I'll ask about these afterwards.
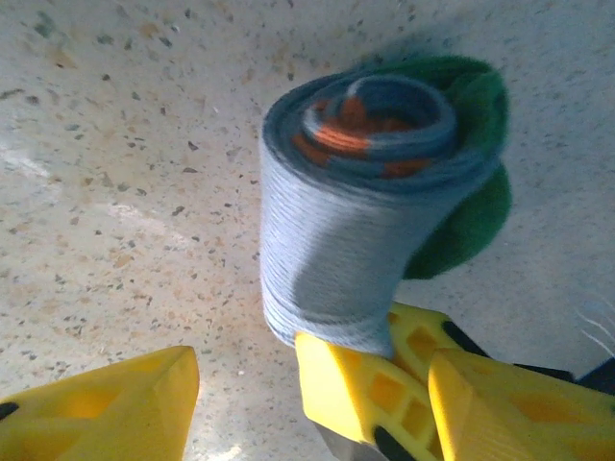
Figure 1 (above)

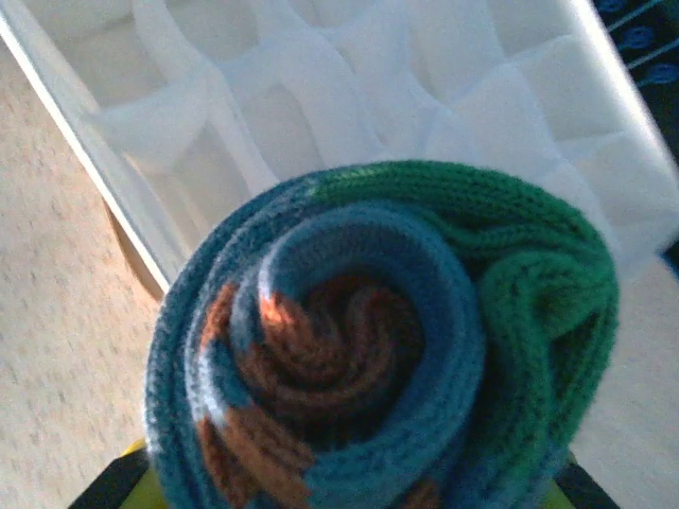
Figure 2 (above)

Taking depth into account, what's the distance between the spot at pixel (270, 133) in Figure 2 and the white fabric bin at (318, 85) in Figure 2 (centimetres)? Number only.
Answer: 4.3
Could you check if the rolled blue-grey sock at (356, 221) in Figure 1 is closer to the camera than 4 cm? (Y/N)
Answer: N
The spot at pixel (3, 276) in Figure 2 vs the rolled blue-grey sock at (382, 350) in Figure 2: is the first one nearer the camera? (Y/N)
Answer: N
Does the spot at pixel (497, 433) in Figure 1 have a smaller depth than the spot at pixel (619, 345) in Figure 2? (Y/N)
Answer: Y
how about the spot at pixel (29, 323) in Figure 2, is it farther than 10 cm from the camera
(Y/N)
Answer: Y
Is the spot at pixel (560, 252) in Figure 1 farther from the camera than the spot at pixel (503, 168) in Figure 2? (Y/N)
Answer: N
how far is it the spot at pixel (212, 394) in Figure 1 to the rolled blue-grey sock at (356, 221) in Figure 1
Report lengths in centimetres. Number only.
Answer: 14.9
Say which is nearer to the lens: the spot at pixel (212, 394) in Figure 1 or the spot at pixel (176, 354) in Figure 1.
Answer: spot at pixel (176, 354) in Figure 1
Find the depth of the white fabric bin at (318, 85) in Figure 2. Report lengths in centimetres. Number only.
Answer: 23.5
